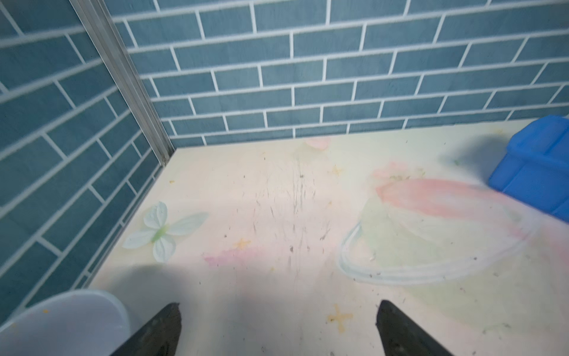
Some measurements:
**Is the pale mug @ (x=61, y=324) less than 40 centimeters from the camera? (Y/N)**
Y.

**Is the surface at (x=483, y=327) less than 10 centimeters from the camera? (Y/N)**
N.

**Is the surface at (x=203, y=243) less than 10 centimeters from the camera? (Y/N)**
N.

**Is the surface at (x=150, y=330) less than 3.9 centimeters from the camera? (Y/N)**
N.

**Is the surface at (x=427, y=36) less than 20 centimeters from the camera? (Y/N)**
N.

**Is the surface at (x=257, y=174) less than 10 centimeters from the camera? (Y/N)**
N.

